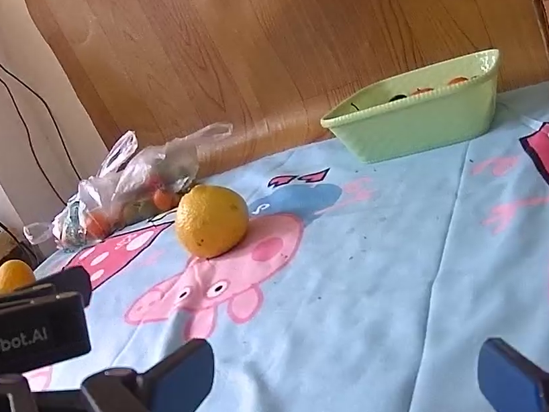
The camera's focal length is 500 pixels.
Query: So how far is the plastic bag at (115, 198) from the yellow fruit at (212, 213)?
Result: About 32.3 centimetres
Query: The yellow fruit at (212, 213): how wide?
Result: About 6.3 centimetres
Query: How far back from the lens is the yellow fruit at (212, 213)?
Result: About 39.8 centimetres
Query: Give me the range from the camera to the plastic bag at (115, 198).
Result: About 64.3 centimetres
